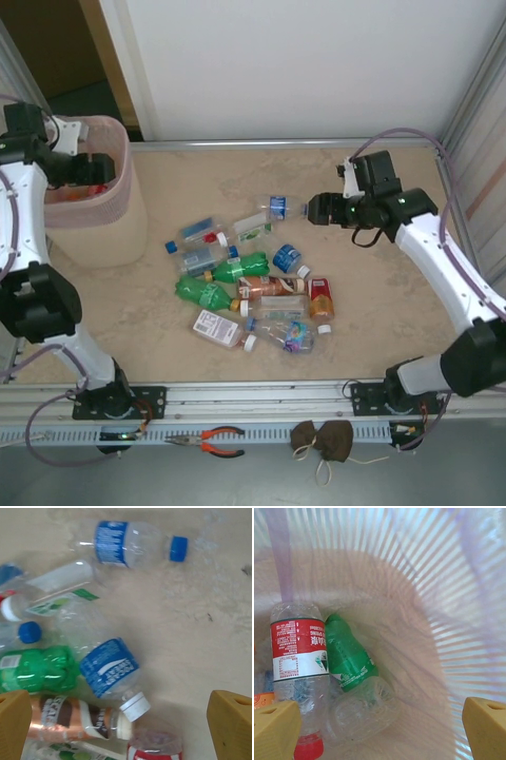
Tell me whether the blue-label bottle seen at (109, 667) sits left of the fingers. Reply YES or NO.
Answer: YES
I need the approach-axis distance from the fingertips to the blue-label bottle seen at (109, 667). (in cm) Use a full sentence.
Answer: The forward distance from the fingertips along the gripper's pointing direction to the blue-label bottle seen at (109, 667) is 13.6 cm.
